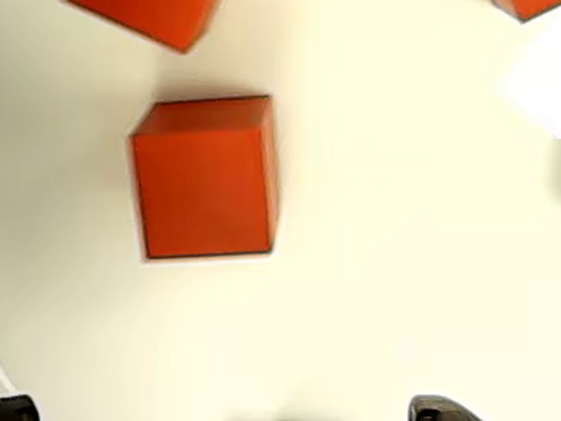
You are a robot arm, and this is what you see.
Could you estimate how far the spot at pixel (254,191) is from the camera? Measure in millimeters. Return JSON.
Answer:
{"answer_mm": 131}
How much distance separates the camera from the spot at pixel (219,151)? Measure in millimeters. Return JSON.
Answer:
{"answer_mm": 129}
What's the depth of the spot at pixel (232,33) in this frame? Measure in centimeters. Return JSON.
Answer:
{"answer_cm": 14.5}
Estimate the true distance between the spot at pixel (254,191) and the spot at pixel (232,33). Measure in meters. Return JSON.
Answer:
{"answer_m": 0.033}
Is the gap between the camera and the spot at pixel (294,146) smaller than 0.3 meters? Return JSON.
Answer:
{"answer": true}
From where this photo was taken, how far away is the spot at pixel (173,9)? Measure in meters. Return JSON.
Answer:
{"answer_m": 0.124}
